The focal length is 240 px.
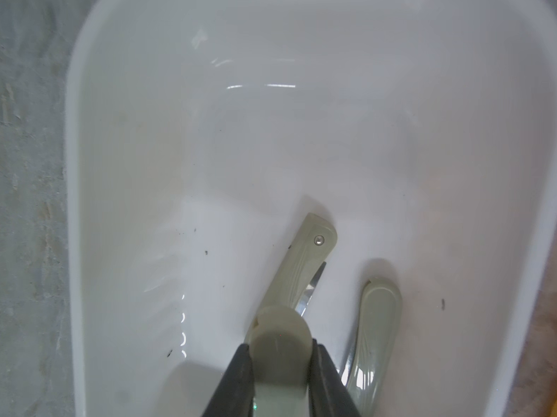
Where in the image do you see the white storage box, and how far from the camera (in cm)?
[75,217], 9.4 cm

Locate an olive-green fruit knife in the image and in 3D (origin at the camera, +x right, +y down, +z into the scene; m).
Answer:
[279, 345], at (0.000, 0.044, 0.079)

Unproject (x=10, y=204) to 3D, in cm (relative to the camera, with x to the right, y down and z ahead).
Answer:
(-19.4, -0.2, 17.8)

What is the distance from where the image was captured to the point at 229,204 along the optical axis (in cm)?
14.6

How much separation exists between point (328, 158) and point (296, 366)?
0.318ft

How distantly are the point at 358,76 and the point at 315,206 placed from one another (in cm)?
6.6

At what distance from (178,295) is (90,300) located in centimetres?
5.9

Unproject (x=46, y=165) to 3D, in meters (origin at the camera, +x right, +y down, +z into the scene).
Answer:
(-0.160, -0.028, 0.170)

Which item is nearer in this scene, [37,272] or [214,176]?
[214,176]

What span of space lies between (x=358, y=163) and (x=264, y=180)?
0.054 metres

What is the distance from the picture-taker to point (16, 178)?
0.573ft

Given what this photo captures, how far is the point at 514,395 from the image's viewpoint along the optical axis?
13.1cm

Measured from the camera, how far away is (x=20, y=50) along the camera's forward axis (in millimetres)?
164

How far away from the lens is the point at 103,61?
0.295 feet

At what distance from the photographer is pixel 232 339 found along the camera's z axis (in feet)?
0.509

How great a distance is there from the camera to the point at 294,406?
0.262 ft

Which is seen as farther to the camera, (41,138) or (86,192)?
(41,138)

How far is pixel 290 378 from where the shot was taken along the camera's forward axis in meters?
0.078
